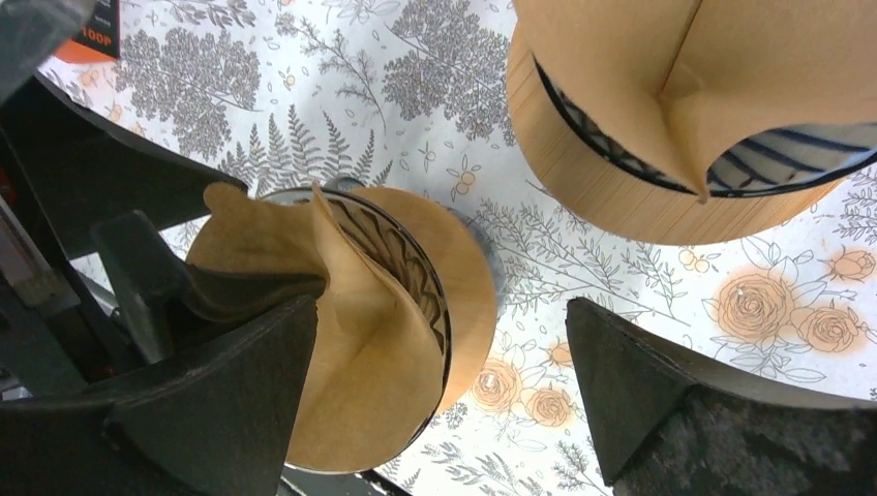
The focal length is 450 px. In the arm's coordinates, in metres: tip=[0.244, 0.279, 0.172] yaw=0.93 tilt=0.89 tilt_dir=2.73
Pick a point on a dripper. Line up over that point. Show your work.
Dripper: pixel (471, 279)
Going straight down, the gripper lands at: (444, 306)
Error right in the picture ≈ -0.003 m
Error up in the picture ≈ 0.005 m
Picture right, in the arm's axes = (cos(yaw), sin(yaw)) = (cos(0.93), sin(0.93)) = (0.598, 0.802)
Picture up, in the arm's axes = (-sin(yaw), cos(yaw)) = (-0.802, 0.598)
Move = error right * picture right + error up * picture up = -0.003 * (0.598, 0.802) + 0.005 * (-0.802, 0.598) = (-0.006, 0.001) m
Goal = tip + move = (0.244, 0.279) + (-0.006, 0.001) = (0.238, 0.280) m
Distance to move = sqrt((-0.006)^2 + 0.001^2) = 0.006 m
Lined up to begin with (within 0.02 m)? 0.006 < 0.02, so yes
